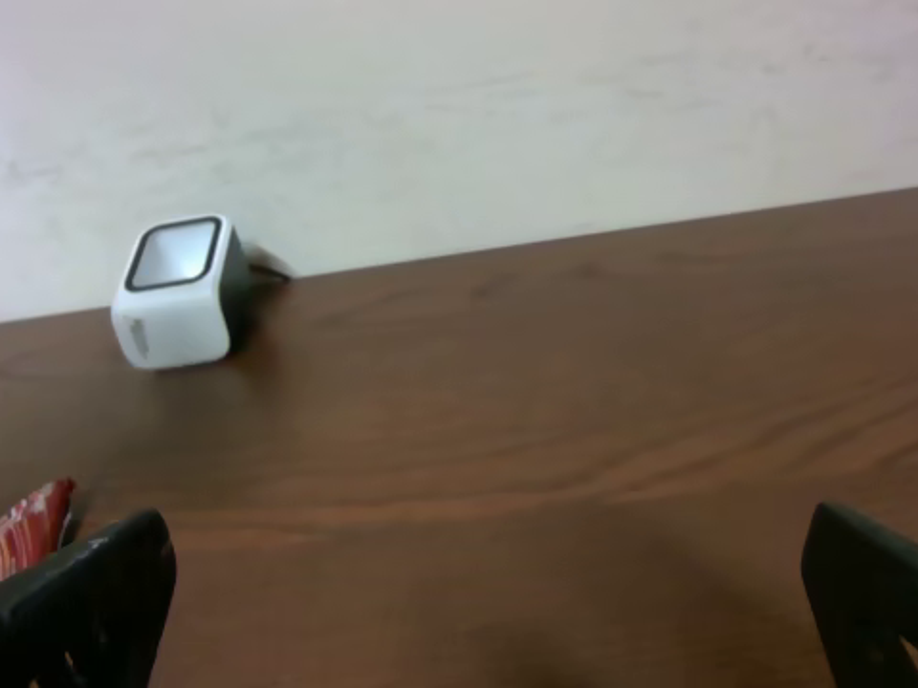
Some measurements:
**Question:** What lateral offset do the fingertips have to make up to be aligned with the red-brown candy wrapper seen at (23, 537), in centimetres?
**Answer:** left by 24.1 cm

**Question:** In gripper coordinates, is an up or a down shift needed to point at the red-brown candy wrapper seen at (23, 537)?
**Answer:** down

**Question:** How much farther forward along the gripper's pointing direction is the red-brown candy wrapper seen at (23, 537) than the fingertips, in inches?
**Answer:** 7.0 in

